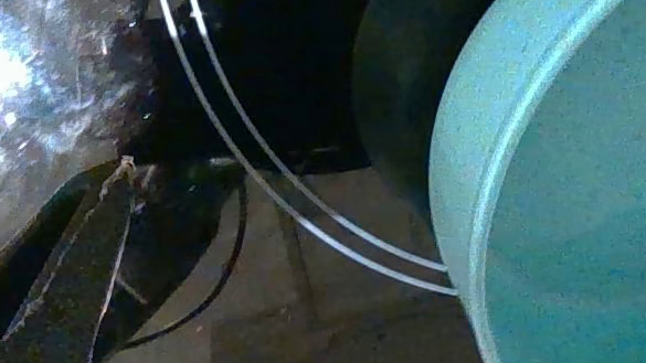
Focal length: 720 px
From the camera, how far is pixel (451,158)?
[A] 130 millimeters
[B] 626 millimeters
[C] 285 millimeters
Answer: [A] 130 millimeters
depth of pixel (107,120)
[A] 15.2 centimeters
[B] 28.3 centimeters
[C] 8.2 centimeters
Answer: [A] 15.2 centimeters
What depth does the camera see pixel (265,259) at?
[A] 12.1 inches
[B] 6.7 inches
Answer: [B] 6.7 inches
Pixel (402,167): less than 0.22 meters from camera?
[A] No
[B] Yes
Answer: [B] Yes
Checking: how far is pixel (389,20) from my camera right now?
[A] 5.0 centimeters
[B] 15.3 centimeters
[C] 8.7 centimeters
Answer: [B] 15.3 centimeters
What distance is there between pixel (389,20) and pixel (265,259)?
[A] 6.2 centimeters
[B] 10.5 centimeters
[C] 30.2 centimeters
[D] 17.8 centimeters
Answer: [A] 6.2 centimeters
